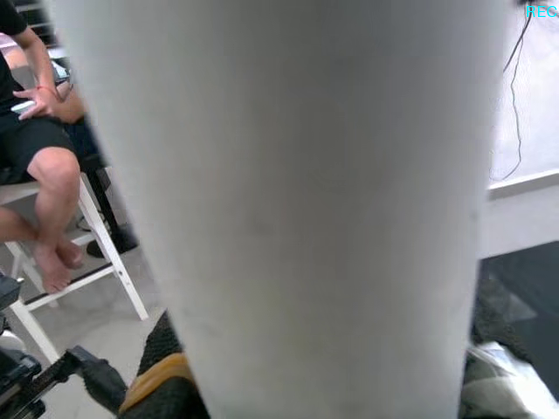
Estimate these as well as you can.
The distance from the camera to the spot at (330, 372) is 6 cm.
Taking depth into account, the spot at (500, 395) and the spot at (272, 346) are 4 cm apart.
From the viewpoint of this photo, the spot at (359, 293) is 5 cm away.
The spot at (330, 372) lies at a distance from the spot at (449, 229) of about 3 cm.
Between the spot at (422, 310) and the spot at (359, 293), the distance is 1 cm.
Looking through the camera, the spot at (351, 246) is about 5 cm away.
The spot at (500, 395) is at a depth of 6 cm.
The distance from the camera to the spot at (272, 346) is 6 cm.
